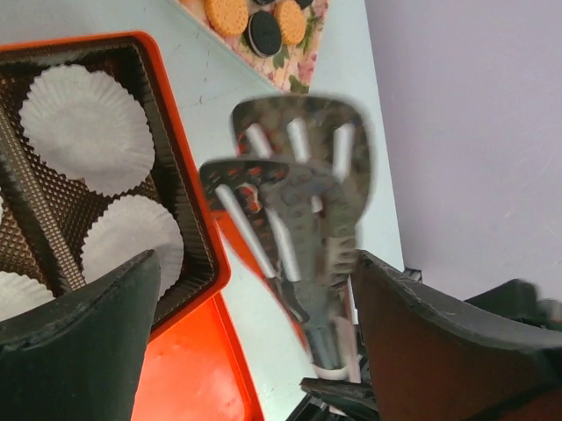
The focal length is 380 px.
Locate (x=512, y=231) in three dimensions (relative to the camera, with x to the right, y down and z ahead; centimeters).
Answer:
(38.2, 3.4, 64.4)

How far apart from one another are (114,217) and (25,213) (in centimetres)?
6.3

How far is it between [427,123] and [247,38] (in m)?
0.389

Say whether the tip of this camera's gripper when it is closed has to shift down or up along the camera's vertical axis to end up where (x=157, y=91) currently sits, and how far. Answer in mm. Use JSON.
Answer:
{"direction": "up", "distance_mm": 103}

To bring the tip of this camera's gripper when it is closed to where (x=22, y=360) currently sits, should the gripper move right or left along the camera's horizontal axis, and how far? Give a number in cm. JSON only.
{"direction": "left", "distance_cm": 3.2}

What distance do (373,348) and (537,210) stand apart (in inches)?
24.23

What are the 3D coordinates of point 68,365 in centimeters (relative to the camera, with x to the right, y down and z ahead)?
(-4.4, 3.2, 7.5)

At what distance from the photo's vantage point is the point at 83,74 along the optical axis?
247mm

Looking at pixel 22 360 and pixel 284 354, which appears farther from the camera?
pixel 284 354

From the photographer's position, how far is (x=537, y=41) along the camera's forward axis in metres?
0.526

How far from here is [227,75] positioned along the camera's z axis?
0.376 metres

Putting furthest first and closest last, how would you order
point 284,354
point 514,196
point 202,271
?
1. point 514,196
2. point 284,354
3. point 202,271

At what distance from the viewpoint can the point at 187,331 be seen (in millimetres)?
347

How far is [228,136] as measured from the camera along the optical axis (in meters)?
0.378

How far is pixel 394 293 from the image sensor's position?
0.102 m

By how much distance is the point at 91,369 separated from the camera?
8.5 cm

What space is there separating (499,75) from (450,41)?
87 millimetres

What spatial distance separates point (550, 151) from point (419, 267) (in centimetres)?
31.3

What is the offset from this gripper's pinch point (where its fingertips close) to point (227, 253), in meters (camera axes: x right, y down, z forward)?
(-0.044, 0.025, 0.236)

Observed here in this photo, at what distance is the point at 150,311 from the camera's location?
0.132 meters

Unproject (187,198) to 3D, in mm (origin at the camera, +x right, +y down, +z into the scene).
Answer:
(-74, -9, 292)

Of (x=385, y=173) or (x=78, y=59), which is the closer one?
(x=78, y=59)

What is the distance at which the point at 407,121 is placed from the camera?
0.672m

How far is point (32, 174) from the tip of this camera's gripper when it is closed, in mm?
148

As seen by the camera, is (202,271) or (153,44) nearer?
(153,44)

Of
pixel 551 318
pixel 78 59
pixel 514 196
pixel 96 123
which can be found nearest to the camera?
pixel 551 318

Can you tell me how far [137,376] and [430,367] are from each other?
0.088 meters
